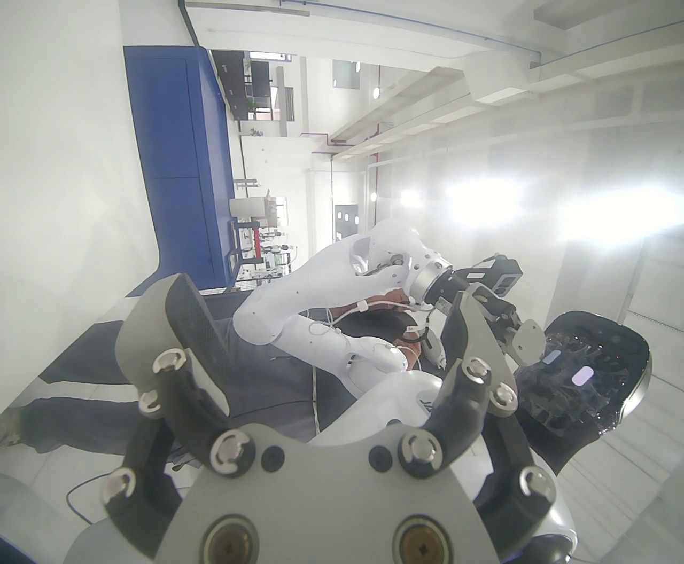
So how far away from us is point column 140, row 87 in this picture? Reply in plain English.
The depth of point column 140, row 87 is 57.9 cm.
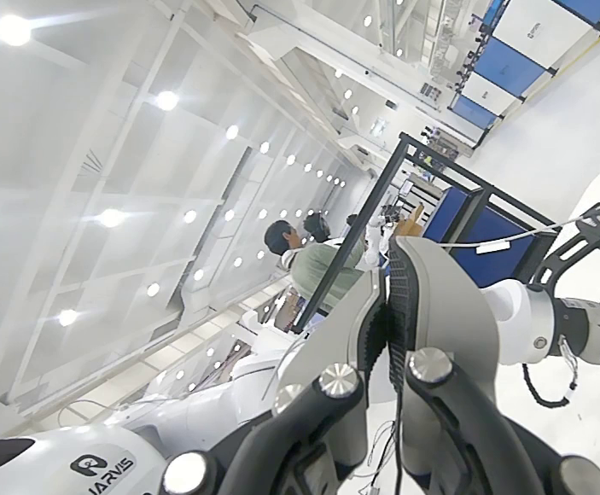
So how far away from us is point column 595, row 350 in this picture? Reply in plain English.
The depth of point column 595, row 350 is 31.8 cm.
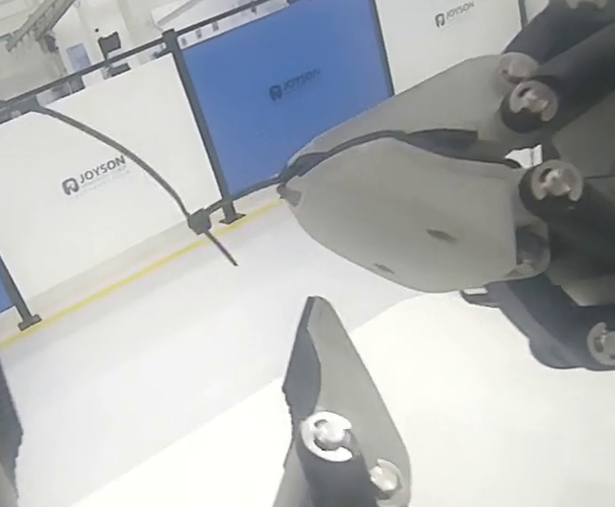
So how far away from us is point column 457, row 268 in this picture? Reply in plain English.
The depth of point column 457, row 268 is 12.2 cm.
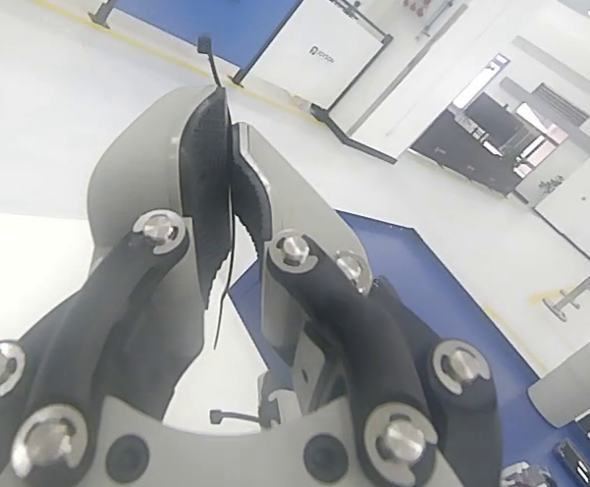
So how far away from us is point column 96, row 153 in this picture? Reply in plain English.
The depth of point column 96, row 153 is 195.6 cm.
